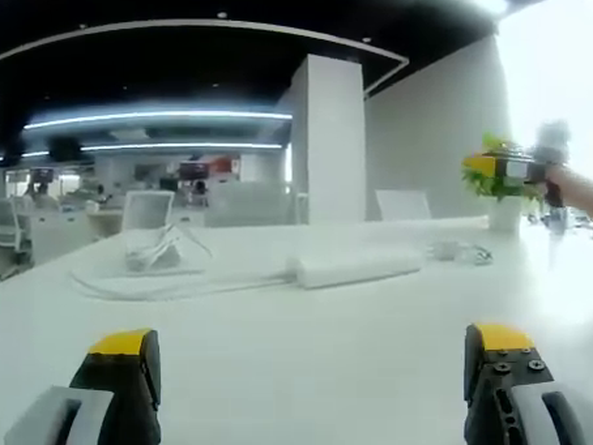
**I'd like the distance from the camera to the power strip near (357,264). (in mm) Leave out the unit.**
367

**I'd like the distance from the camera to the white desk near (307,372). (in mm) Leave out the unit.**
180

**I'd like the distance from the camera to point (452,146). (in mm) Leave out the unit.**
2485

